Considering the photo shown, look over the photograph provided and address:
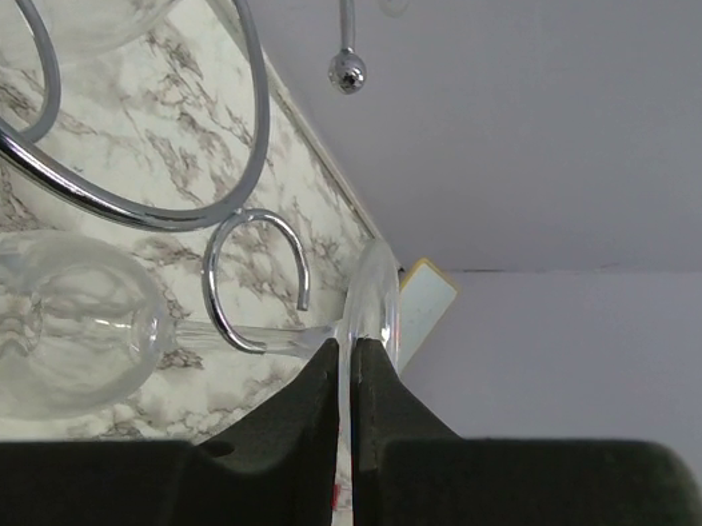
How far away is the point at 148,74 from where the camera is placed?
44.5 centimetres

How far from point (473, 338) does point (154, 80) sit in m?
0.776

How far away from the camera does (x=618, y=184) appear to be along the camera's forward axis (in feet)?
2.433

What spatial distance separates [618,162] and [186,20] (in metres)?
0.559

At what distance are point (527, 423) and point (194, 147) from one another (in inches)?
29.71

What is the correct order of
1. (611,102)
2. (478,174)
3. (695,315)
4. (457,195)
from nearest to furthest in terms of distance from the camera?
(611,102), (478,174), (457,195), (695,315)

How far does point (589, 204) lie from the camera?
0.801m

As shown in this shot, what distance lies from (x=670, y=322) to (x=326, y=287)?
63.4 cm

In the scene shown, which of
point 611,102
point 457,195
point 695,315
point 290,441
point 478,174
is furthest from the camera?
point 695,315

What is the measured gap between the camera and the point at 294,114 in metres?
0.682

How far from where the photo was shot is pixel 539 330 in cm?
99.3

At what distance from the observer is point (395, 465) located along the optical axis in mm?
32

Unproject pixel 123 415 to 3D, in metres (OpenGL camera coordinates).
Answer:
(-0.179, -0.120, -0.413)

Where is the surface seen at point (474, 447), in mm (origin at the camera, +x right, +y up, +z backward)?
(8, -12, -33)

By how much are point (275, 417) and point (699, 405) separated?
985 millimetres

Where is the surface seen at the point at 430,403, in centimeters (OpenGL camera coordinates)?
(15.6, -27.7, -101.3)

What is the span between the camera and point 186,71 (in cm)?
49.0

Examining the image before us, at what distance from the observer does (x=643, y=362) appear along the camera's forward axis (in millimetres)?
901

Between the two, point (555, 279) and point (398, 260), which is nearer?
point (555, 279)

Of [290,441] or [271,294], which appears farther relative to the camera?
[271,294]

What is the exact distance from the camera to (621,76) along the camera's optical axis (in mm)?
566

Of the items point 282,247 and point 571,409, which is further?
point 571,409

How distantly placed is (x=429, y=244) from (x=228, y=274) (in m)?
0.550
